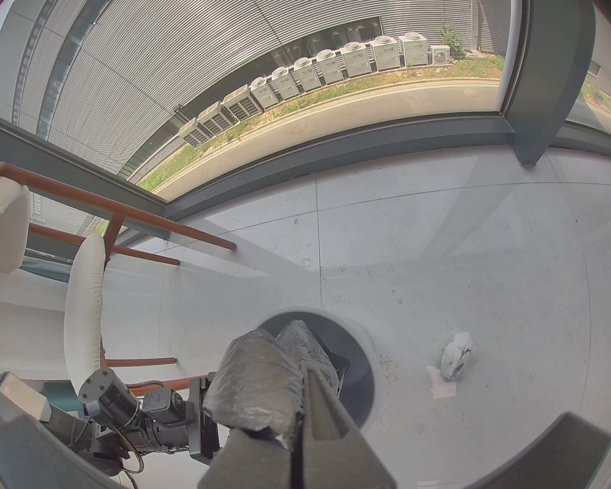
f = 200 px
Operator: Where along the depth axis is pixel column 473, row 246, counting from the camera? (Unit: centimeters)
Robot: about 39.2 cm
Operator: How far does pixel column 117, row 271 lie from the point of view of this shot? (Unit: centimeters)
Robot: about 109.4 cm
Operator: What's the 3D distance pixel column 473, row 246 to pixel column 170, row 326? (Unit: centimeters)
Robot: about 110.0 cm
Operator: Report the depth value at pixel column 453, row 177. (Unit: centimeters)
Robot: about 45.5 cm
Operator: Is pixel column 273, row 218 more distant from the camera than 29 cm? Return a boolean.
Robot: true
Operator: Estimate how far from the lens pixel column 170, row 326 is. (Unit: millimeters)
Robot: about 699 mm
